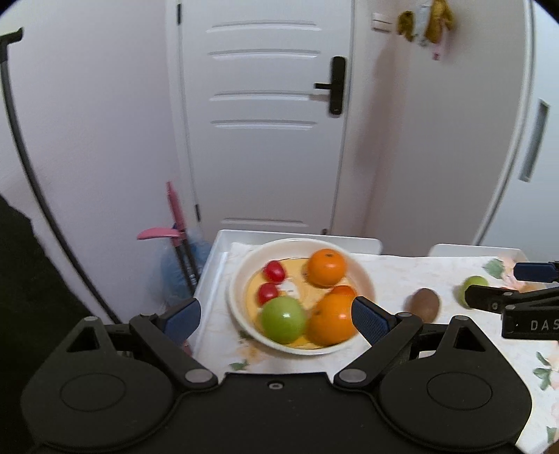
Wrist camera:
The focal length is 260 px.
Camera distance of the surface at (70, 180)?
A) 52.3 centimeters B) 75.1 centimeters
A
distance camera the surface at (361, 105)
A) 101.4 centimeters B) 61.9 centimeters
A
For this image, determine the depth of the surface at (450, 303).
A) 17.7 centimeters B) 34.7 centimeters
B
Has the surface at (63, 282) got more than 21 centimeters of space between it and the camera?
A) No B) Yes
B
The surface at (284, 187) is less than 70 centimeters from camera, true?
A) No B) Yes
A
